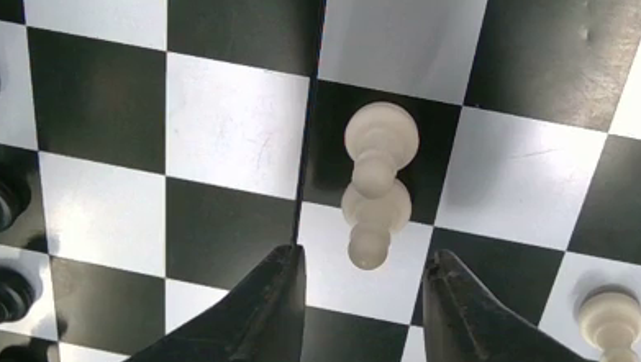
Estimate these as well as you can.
What depth would a depth sensor at the camera report for the white pawn at (376, 181), in cm? Reply in plain English. Answer: Looks like 15.0 cm.
Estimate how far from the lens the point at (292, 41) is. I need it in cm. Reply in plain English. Answer: That's 14.9 cm.
Work out how far the point at (472, 122) is from the camera's viewpoint. I need it in cm. Reply in plain English. Answer: Somewhere near 15.1 cm.
In terms of distance from the camera, by what margin does the point at (7, 272) exceed the point at (550, 71), in cm? Reply in plain English. Answer: Just about 5.4 cm.
